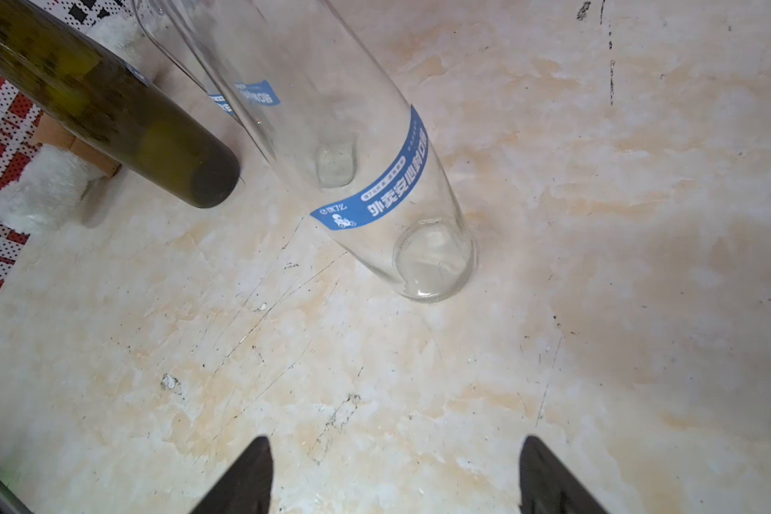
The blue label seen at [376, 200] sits 7 inches from the camera.
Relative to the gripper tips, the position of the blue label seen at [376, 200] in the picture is higher.
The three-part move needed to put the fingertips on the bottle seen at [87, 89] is 10 inches left, 2 inches up and 10 inches forward.
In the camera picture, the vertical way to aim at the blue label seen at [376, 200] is up.
